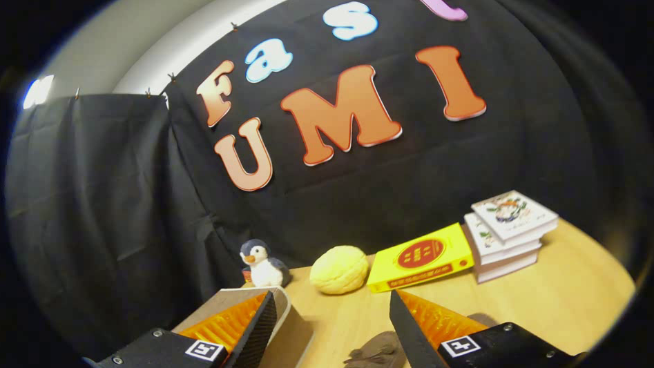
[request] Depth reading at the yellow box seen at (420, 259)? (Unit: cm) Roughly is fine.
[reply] 51 cm
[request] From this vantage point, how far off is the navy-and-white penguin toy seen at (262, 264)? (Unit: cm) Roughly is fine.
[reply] 69 cm
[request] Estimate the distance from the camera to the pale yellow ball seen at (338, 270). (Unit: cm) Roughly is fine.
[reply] 55 cm
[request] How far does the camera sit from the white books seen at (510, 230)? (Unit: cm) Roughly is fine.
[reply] 39 cm
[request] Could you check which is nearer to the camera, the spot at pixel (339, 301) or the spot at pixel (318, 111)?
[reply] the spot at pixel (339, 301)
